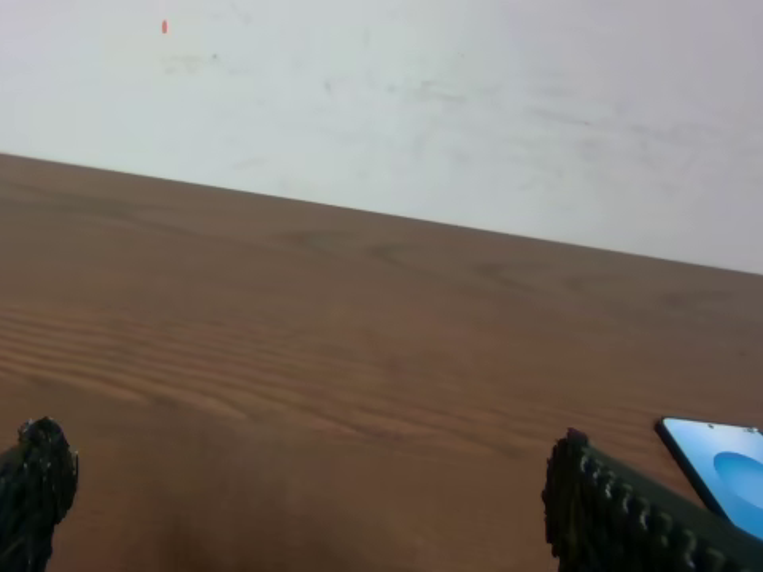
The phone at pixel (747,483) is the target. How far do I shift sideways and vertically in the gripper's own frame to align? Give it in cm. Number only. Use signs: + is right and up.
(27.7, -18.1)

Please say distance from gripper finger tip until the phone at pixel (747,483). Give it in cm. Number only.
37.0

